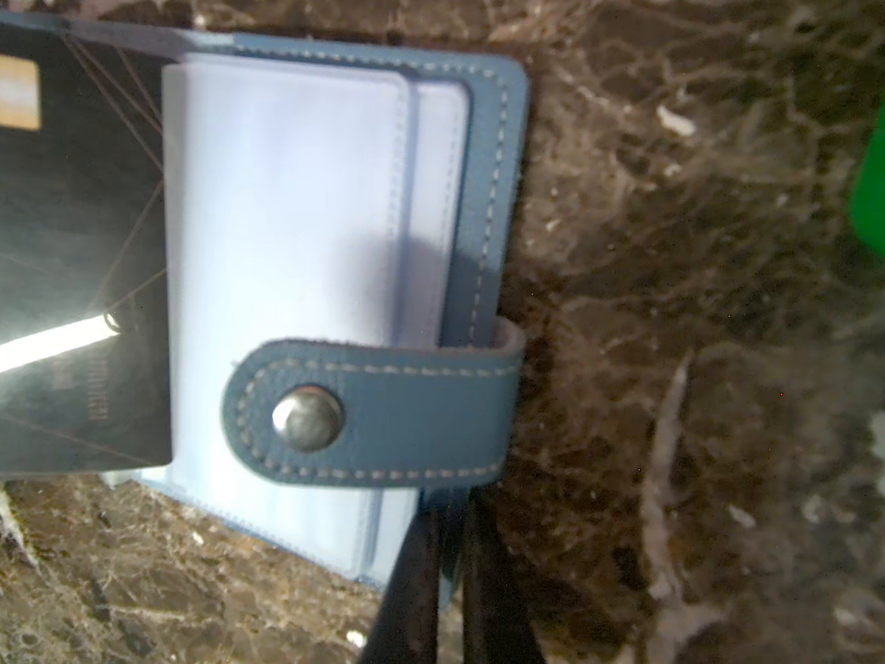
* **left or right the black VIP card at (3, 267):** Left
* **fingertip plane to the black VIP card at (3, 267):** 1.9 cm
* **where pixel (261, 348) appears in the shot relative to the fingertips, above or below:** Above
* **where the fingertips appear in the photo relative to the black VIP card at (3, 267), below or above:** Below
